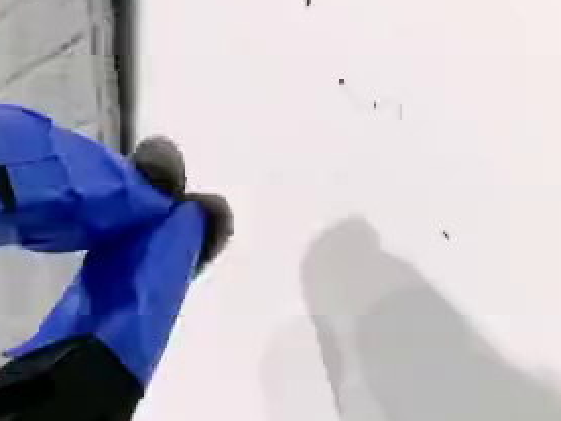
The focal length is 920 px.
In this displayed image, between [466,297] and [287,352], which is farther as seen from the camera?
[287,352]

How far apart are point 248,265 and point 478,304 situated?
0.057m

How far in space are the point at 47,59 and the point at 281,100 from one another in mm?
122

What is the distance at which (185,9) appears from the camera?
8.03 inches

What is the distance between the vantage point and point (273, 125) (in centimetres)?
17.2

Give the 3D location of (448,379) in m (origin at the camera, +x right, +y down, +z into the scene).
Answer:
(0.023, 0.023, 0.132)

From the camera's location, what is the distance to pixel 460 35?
0.134 metres

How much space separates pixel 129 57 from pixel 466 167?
0.119 metres

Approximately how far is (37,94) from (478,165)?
0.176 m

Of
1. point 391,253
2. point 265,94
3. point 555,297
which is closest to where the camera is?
point 555,297

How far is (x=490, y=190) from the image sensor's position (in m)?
0.128

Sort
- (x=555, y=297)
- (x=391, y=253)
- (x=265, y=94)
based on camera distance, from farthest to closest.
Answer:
1. (x=265, y=94)
2. (x=391, y=253)
3. (x=555, y=297)

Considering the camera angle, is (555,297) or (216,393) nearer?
(555,297)

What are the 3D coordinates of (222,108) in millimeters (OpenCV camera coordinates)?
(-12, -21, 187)

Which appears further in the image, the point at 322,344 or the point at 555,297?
the point at 322,344

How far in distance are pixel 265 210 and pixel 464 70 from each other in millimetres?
53

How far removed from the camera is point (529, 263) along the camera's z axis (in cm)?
12.2

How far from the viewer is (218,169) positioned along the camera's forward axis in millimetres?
187

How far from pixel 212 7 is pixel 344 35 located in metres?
0.048

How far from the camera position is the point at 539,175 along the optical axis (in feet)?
0.396

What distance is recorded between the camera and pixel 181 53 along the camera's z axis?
0.669 ft

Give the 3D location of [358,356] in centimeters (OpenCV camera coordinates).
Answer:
(1.2, 2.3, 14.7)

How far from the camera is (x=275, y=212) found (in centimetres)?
16.9
